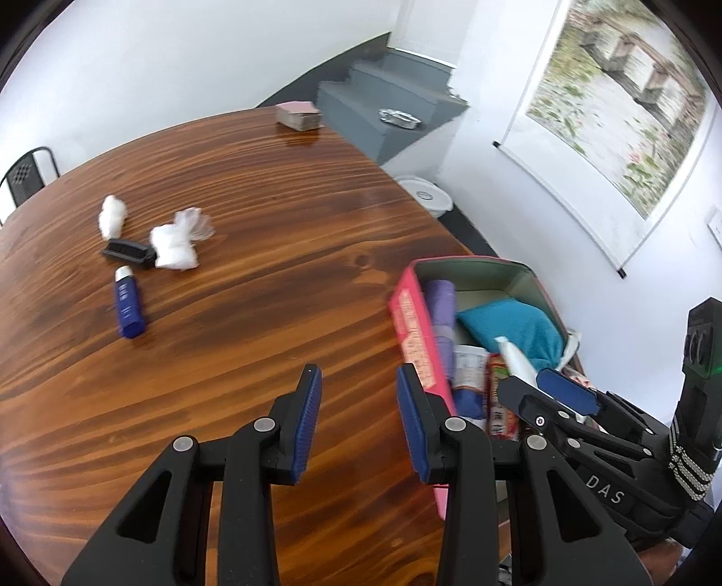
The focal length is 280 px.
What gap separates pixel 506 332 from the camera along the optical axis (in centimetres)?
25.2

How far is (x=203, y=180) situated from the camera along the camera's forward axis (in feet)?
1.193

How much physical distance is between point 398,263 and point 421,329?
0.127 meters

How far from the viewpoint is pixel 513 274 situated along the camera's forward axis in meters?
0.304

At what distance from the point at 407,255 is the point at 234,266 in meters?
0.206

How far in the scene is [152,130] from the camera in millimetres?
1153

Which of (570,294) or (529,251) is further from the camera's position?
(529,251)

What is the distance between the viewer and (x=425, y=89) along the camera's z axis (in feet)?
3.559

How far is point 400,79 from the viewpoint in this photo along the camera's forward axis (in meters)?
1.179

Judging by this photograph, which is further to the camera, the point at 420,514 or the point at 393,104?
the point at 393,104

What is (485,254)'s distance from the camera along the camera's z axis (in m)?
1.236

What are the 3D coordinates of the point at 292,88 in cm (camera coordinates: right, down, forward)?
(-43.0, -142.1, 141.7)

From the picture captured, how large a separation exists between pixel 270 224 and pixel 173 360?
0.656 feet

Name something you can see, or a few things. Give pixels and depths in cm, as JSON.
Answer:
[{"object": "blue tube", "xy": [129, 310], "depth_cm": 20.3}, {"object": "wooden table", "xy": [271, 279], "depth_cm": 28.1}]

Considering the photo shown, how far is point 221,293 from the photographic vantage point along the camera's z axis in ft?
0.854

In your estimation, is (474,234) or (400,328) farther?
(474,234)

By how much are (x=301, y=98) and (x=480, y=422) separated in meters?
2.048

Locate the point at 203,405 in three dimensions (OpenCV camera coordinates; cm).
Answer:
(-12.9, 8.8, 19.6)
